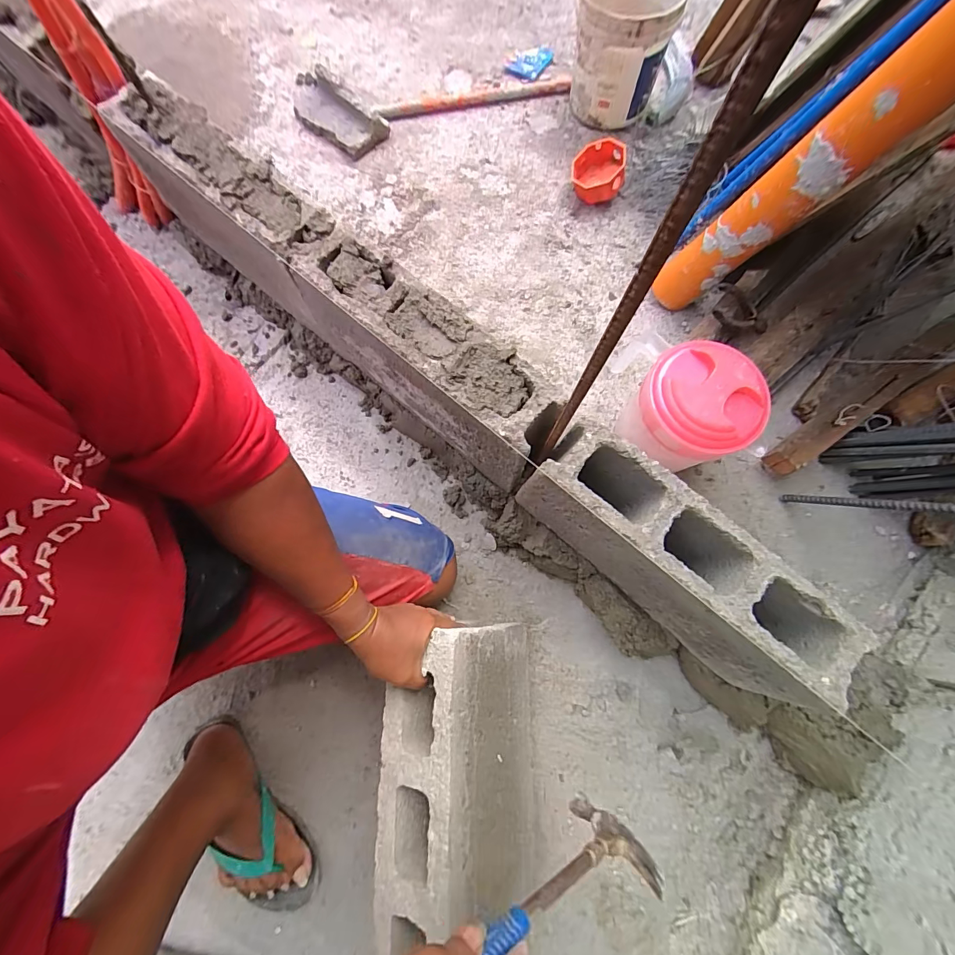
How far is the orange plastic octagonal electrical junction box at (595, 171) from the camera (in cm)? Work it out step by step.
Edge pixels: (598, 138), (598, 205)
Real span ≈ 13.5 cm
Span in the image = 205 - 138 = 67 px
Focal length ≈ 410 px
Depth = focal length · real span / span in the image = 410 · 13.5 / 67 = 82.6 cm
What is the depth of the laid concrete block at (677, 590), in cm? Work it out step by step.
Edge pixels: (546, 461), (848, 706)
Real span ≈ 49.2 cm
Span in the image = √((848 - 546)² + (706 - 461)²) = 389 px
Depth = focal length · real span / span in the image = 410 · 49.2 / 389 = 51.9 cm
